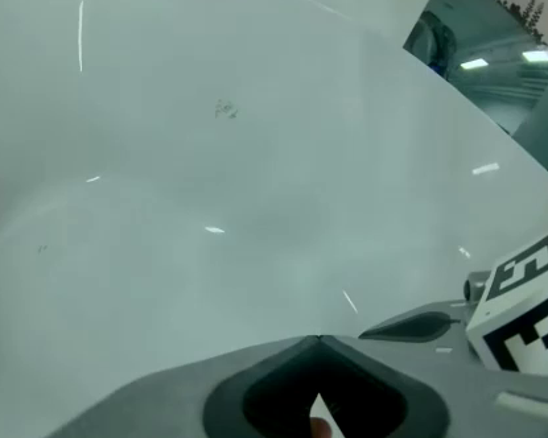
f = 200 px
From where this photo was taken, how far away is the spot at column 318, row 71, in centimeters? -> 25.9 centimeters, roughly.
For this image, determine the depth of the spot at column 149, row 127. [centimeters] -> The depth is 36.4 centimeters.
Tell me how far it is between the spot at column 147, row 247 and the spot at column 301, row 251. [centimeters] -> Around 30.6 centimeters, point to point.
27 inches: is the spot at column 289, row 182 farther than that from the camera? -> No
